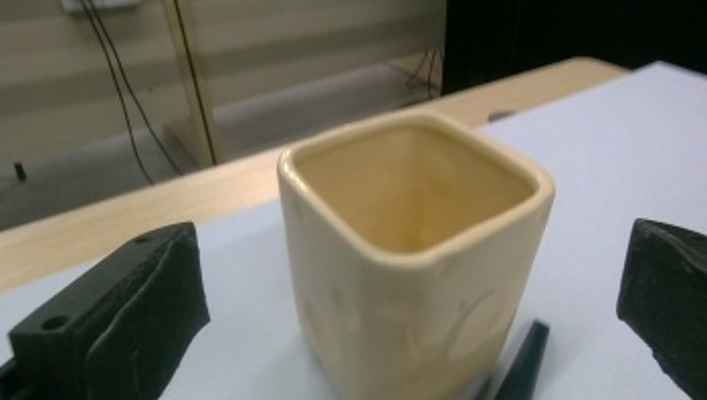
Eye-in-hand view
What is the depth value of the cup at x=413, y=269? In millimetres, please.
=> 123 millimetres or so.
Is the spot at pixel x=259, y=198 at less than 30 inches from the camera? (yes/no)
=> Yes
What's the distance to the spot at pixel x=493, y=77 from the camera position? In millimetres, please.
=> Roughly 1472 millimetres from the viewpoint.
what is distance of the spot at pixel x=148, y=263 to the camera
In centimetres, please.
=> Around 7.5 centimetres.
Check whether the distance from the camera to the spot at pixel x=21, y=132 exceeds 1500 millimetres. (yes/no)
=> No
